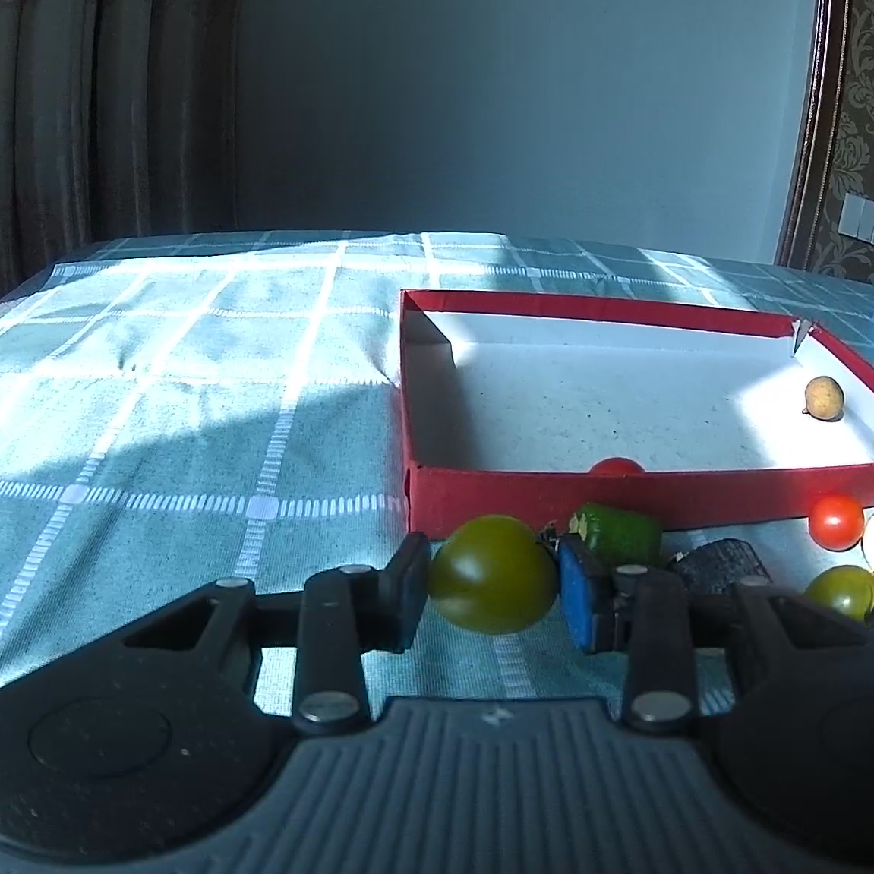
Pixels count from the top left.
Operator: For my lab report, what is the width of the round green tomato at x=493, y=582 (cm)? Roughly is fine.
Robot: 3 cm
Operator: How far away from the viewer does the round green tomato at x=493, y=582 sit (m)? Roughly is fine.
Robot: 0.14 m
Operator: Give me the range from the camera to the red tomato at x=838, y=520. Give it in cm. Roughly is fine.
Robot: 22 cm
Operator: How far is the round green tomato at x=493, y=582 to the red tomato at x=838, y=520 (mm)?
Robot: 176 mm
